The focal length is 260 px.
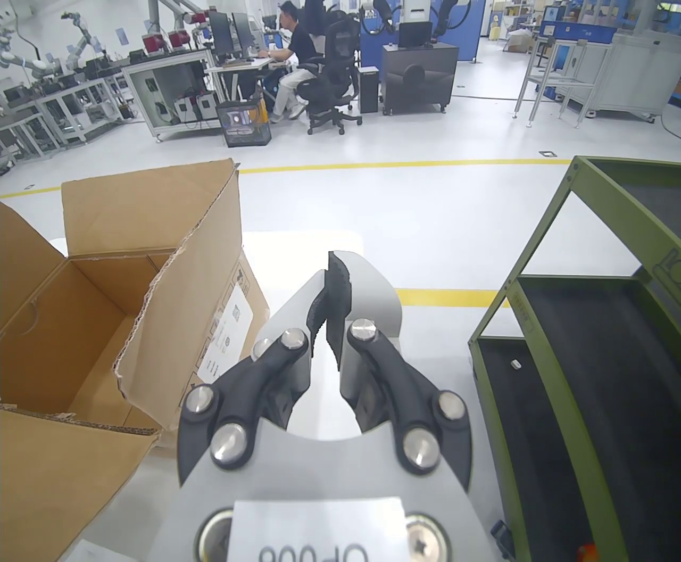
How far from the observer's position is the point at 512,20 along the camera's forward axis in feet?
14.351

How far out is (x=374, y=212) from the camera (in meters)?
1.610

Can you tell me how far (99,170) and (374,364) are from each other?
397.5cm

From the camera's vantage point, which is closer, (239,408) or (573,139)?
(239,408)

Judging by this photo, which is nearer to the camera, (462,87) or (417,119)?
(417,119)

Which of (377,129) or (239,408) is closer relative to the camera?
(239,408)

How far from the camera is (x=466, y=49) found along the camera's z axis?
3.925 m

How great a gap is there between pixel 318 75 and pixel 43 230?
292.8cm

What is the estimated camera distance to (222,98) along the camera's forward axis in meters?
2.766

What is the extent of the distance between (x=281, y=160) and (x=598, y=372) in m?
2.322

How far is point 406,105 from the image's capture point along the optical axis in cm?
297.9

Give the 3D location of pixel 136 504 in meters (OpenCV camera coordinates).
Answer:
(-0.224, 0.272, 0.284)

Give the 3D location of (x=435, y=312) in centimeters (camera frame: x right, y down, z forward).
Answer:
(47.6, 16.5, 111.5)

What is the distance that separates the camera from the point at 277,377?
0.261 feet

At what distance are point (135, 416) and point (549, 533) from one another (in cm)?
96.9

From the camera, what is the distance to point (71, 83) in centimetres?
342.2

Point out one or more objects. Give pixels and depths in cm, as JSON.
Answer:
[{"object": "white tag", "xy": [313, 532], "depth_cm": 4.6}]

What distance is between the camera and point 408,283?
1228mm
